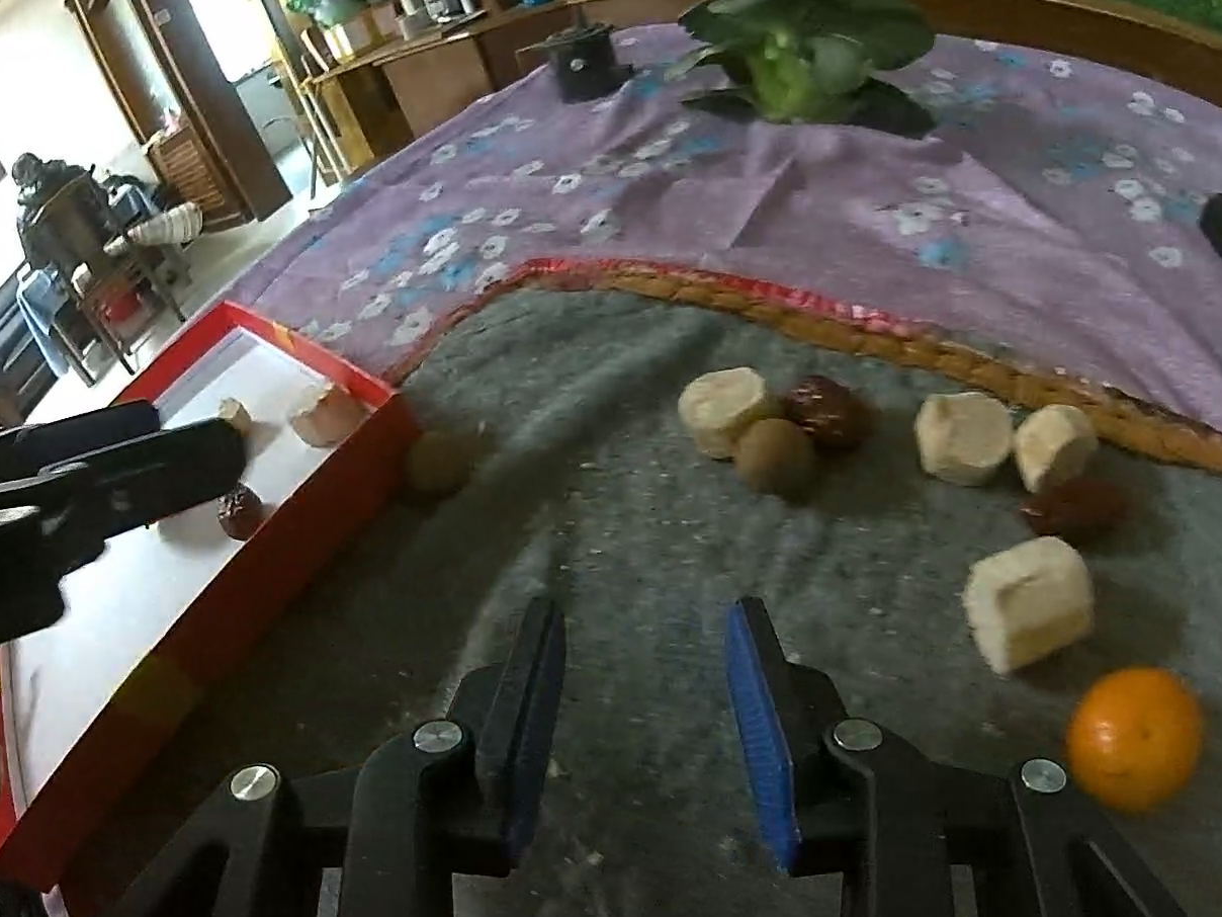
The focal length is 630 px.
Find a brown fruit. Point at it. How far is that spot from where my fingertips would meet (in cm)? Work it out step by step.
Where the fingertips would meet: pixel (641, 632), depth ≈ 12.9 cm
Brown fruit: pixel (772, 450), depth ≈ 16.5 cm
Ahead = object depth - fingertip depth = 16.5 - 12.9 = 3.6 cm
Right of the fingertips ≈ 3.6 cm
Down from the fingertips ≈ -3.9 cm
Straight-line distance = √(ahead² + right² + down²) = √(3.6² + 3.6² + (-3.9)²) = 6.4 cm
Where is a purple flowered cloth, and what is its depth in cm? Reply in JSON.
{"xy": [1036, 223], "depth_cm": 21.2}
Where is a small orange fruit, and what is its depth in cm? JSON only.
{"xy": [1137, 725], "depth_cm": 8.9}
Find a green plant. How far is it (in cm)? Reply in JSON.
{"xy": [800, 30], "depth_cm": 28.9}
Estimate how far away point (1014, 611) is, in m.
0.12
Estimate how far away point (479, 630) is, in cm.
17.0
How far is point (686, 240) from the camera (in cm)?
28.1
